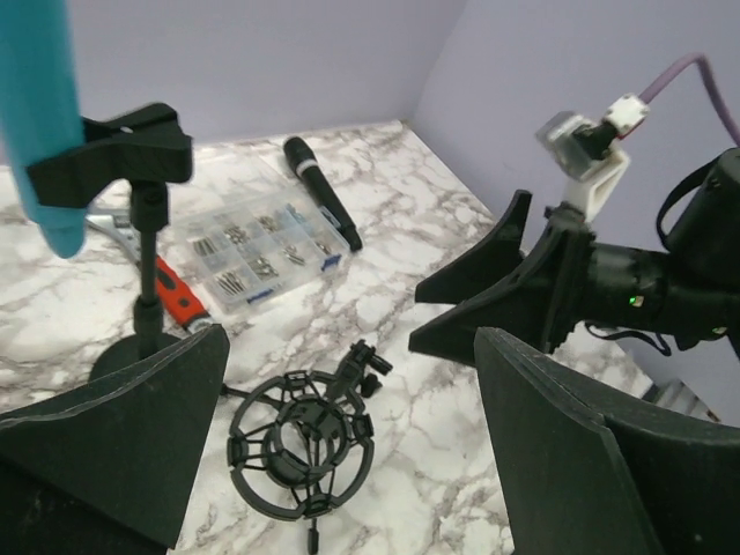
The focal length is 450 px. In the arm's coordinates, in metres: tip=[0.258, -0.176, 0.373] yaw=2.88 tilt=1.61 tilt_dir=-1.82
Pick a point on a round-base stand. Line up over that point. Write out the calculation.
Round-base stand: at (121, 353)
Where the gripper would land: (261, 495)
Gap right in the picture ≈ -0.143 m
Gap up in the picture ≈ 0.169 m
Picture right, in the arm's axes = (cos(yaw), sin(yaw)) = (cos(2.88), sin(2.88)) = (-0.966, 0.259)
Picture up, in the arm's axes = (-sin(yaw), cos(yaw)) = (-0.259, -0.966)
Move = gap right * picture right + gap up * picture up = -0.143 * (-0.966, 0.259) + 0.169 * (-0.259, -0.966) = (0.094, -0.200) m
Goal = tip + move = (0.258, -0.176) + (0.094, -0.200) = (0.352, -0.376) m
Distance to move = sqrt(0.094^2 + (-0.200)^2) = 0.221 m
Lined up to begin with (within 0.02 m)? 0.221 >= 0.02, so no
